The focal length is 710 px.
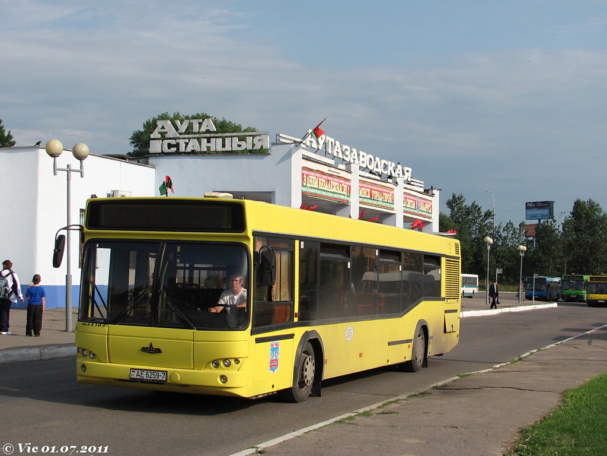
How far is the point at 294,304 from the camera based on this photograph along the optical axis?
9.73 m

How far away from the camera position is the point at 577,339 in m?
23.5

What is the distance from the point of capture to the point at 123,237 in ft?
29.7

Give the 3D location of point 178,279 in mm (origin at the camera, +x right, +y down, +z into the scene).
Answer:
(-1522, 623, 8617)

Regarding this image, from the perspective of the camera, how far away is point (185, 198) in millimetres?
8875

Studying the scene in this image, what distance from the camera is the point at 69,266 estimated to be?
20078mm

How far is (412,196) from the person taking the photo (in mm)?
50375

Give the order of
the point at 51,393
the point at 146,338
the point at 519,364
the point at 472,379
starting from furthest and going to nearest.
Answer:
1. the point at 519,364
2. the point at 472,379
3. the point at 51,393
4. the point at 146,338

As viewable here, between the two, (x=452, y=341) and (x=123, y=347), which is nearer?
(x=123, y=347)

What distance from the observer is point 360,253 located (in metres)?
12.0

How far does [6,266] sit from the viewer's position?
1756cm

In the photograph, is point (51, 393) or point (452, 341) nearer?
point (51, 393)

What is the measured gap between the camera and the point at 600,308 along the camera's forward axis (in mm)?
60125

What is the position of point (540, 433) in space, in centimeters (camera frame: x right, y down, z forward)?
(249, 216, 745)

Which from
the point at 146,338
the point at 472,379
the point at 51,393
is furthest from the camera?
the point at 472,379

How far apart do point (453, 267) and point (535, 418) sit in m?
8.37

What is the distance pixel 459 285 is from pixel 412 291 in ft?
11.9

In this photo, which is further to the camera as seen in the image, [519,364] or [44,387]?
[519,364]

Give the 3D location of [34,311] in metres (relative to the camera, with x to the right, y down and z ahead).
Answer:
(-6.77, 2.10, 17.88)

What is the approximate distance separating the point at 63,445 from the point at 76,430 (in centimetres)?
77

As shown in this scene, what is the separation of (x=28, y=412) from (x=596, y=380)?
29.7ft

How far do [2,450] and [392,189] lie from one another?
135ft

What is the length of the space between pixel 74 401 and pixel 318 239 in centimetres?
405
